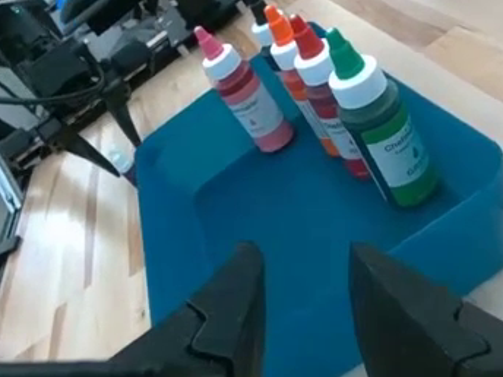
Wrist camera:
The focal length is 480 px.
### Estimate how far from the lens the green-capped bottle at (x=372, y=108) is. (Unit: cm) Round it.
Depth: 24 centimetres.

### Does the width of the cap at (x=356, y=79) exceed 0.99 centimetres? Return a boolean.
True

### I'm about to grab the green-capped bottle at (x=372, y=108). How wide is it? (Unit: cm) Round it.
I'd put it at 3 centimetres.

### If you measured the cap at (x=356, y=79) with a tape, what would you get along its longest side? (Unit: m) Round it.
Around 0.04 metres, longest side.

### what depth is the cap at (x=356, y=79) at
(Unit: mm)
Roughly 238 millimetres.

